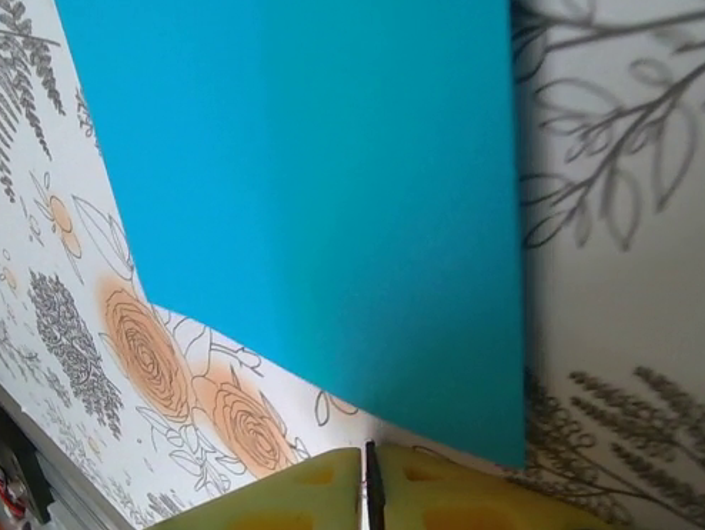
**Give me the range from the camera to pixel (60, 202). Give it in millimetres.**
145 mm

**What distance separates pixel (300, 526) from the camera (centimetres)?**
7.0 cm

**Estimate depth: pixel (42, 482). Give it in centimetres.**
33.6 cm

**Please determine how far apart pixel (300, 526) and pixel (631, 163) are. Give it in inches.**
2.2 in

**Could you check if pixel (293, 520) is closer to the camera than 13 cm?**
yes

